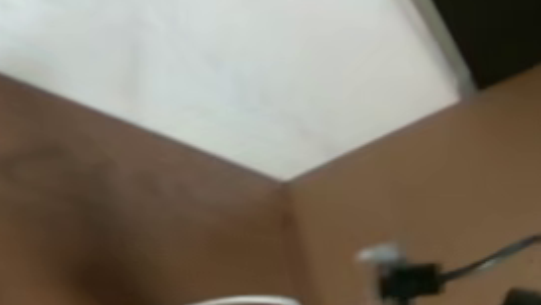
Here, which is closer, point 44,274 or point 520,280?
point 44,274

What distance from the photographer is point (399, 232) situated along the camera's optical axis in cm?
111.0

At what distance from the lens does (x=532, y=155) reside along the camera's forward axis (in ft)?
3.408

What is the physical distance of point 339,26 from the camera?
765 millimetres

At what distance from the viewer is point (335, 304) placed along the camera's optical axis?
1135mm

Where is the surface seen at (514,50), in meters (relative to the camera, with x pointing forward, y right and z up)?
(1.093, 0.411, 0.170)

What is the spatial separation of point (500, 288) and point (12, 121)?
776 millimetres

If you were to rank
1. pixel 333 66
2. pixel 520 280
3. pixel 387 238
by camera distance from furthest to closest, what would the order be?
pixel 387 238 > pixel 520 280 > pixel 333 66

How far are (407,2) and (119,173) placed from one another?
1.282ft

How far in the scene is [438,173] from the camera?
1.100 metres

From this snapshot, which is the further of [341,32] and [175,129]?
[175,129]

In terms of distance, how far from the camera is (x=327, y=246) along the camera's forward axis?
1.161 meters

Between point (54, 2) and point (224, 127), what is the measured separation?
384 mm

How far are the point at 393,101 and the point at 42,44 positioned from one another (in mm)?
576

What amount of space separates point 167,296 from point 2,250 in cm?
23.4

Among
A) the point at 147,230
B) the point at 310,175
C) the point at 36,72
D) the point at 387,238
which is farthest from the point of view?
the point at 310,175

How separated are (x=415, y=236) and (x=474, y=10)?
0.381m

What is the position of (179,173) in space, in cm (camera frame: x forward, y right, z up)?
(88.8, -12.4, -3.0)

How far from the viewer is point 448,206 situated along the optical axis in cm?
108.2

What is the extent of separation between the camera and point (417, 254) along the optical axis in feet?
3.580

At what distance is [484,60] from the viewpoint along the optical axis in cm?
108.9

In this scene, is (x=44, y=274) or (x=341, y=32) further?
(x=341, y=32)

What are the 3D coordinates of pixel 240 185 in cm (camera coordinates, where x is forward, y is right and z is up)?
(105.8, -4.8, -5.5)
